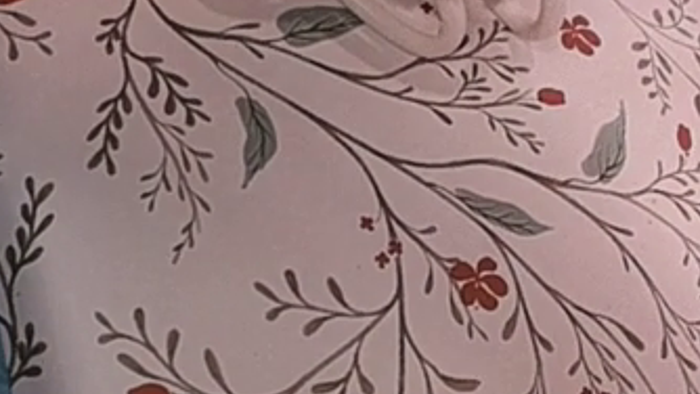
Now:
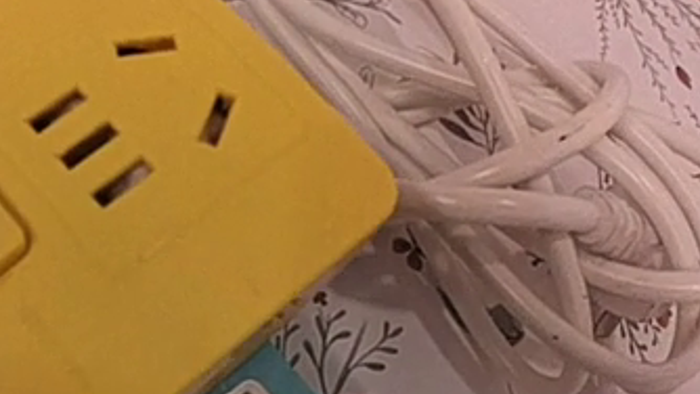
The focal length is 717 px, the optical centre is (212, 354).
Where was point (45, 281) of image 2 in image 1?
out of view
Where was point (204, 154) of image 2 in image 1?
out of view
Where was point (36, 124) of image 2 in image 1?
out of view
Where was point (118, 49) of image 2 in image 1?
out of view
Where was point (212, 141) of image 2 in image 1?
out of view
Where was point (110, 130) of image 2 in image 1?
out of view
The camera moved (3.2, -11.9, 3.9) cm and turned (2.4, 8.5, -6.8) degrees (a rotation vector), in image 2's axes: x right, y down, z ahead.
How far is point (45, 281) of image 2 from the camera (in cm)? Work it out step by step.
Match in image 1: out of view, so can't triangulate
Estimated depth ≈ 7.8 cm
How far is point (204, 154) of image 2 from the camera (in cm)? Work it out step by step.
Match in image 1: out of view, so can't triangulate
Estimated depth ≈ 8.3 cm
